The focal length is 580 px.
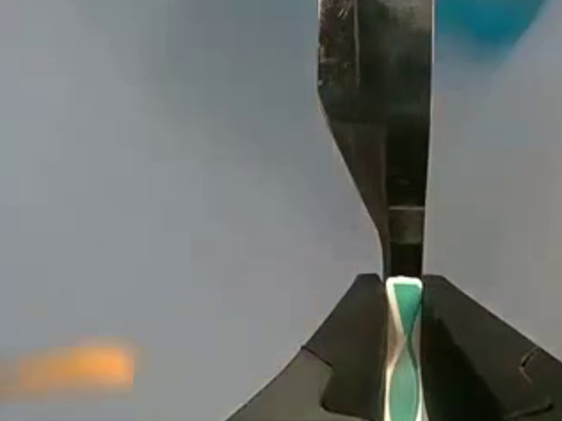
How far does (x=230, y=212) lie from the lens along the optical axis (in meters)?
0.28

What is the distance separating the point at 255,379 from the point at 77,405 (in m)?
0.09

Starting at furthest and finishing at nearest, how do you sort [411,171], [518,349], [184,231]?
[184,231] → [411,171] → [518,349]

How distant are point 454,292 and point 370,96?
0.118 ft

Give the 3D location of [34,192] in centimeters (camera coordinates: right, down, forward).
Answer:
(-12.2, -0.9, 30.6)

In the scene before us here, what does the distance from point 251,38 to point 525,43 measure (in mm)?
127

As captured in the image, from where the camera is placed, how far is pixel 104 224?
0.29 metres

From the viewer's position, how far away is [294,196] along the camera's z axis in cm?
26.7

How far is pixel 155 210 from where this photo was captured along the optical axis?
11.26 inches

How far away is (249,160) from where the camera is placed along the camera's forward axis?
0.28 metres

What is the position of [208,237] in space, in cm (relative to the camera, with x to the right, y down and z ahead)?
(-3.3, 1.2, 27.7)

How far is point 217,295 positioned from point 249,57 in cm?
11.3

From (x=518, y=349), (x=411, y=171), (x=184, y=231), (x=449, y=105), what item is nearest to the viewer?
(x=518, y=349)

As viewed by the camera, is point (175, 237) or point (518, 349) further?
point (175, 237)

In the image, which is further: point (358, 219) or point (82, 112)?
point (82, 112)

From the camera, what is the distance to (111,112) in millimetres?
298

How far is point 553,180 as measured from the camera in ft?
0.77

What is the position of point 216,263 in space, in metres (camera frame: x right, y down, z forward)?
(-0.029, 0.025, 0.275)

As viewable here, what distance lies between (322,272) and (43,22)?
0.20 metres

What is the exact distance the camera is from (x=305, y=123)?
10.57 inches

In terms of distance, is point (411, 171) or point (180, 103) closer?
point (411, 171)

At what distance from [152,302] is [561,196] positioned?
19.2 centimetres

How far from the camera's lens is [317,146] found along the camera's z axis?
26.6 centimetres
